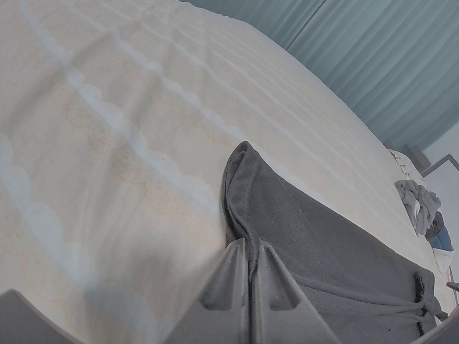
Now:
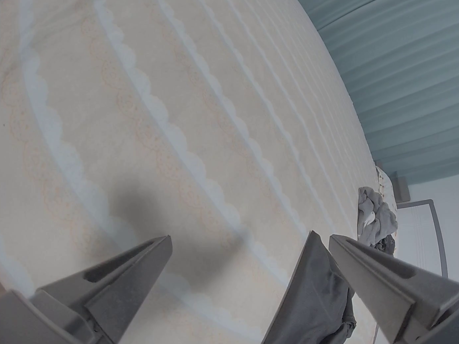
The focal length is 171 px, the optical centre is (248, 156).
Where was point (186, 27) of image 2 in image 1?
[243, 130]
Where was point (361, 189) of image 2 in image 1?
[396, 184]
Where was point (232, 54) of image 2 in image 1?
[285, 136]
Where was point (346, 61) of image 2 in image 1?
[322, 67]
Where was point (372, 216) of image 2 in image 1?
[417, 204]
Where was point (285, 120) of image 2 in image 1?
[342, 173]
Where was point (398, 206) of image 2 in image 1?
[423, 175]
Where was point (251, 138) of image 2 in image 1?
[342, 214]
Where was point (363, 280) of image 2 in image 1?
on the gripper
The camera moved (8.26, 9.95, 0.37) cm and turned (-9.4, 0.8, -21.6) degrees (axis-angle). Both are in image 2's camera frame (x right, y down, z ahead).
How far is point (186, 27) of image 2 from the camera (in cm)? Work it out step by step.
In image 1: (243, 130)
Lens distortion: too large to triangulate
Depth: about 17.0 cm
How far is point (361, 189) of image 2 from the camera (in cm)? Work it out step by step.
In image 1: (396, 184)
Lens distortion: too large to triangulate
Depth: about 55.9 cm
